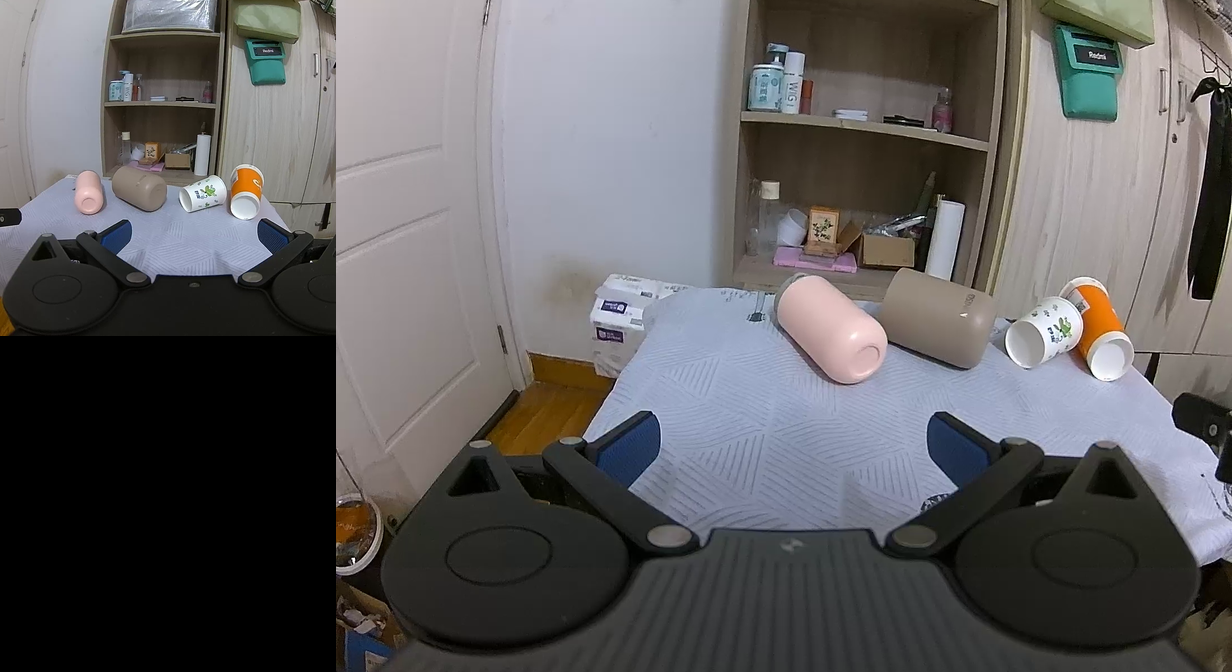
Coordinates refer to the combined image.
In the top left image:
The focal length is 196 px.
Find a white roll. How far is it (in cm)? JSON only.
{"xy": [202, 157], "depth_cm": 85.3}
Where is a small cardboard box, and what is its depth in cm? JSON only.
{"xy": [177, 161], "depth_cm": 90.6}
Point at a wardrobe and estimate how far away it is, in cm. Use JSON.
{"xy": [287, 142], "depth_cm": 69.1}
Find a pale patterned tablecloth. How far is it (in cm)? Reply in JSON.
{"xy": [186, 239], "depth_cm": 31.8}
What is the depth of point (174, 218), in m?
0.38
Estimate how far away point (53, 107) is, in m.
1.04
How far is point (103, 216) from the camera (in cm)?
34.9
